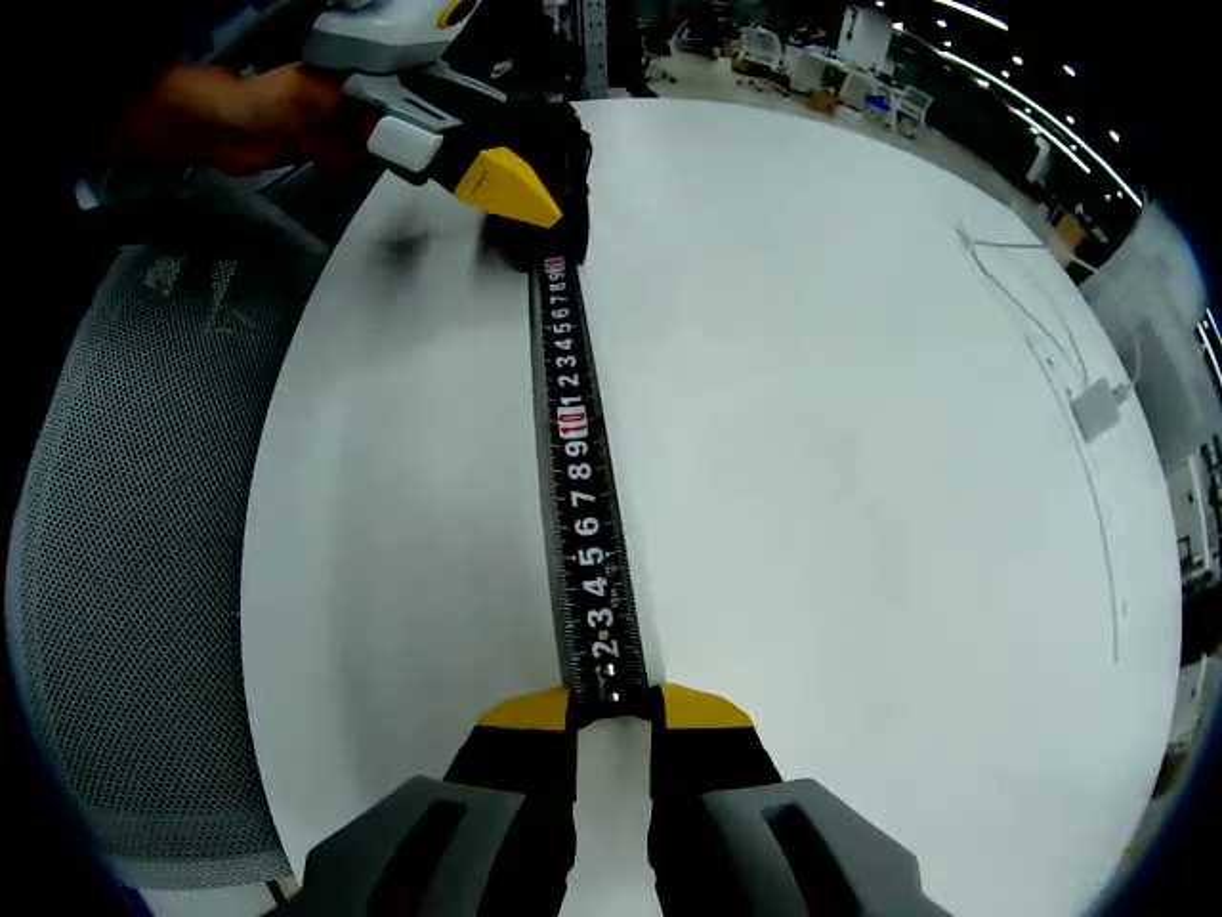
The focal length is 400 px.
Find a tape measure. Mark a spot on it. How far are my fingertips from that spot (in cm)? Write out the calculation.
Where the fingertips would meet: at (628, 670), depth ≈ 12.5 cm
Tape measure: at (592, 581), depth ≈ 11.4 cm
Forward = object depth - fingertip depth = 11.4 - 12.5 = -1.1 cm
Right of the fingertips ≈ -1.1 cm
Down from the fingertips ≈ -3.4 cm
Total distance = sqrt(forward^2 + right^2 + down^2) = sqrt((-1.1)^2 + (-1.1)^2 + (-3.4)^2) = 3.7 cm
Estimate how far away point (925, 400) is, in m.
0.153
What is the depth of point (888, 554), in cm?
13.0
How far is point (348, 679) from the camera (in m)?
0.119
